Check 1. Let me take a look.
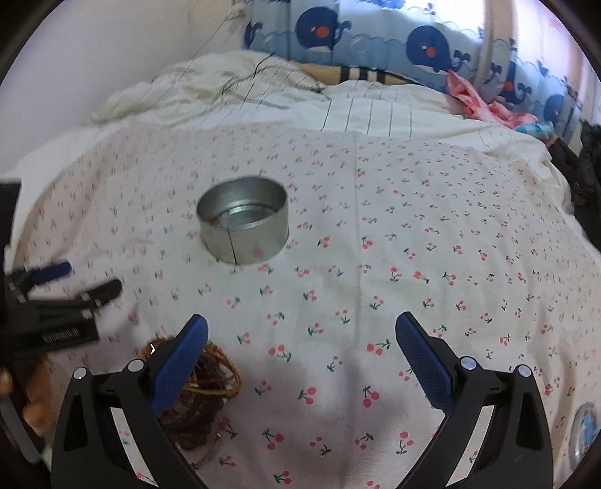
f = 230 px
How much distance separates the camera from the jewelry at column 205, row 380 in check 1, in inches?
5.5
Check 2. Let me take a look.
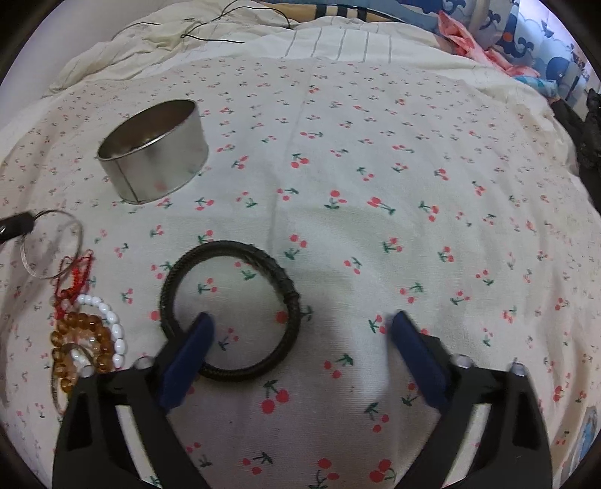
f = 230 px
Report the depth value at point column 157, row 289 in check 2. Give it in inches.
4.7
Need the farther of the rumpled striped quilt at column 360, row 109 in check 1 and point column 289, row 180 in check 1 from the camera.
rumpled striped quilt at column 360, row 109 in check 1
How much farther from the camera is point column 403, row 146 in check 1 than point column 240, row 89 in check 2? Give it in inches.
5.8
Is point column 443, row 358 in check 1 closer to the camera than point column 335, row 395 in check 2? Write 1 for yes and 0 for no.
1
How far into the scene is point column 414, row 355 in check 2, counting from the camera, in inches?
3.1
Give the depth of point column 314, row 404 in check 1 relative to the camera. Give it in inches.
5.6
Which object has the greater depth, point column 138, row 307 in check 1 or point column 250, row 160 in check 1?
point column 250, row 160 in check 1
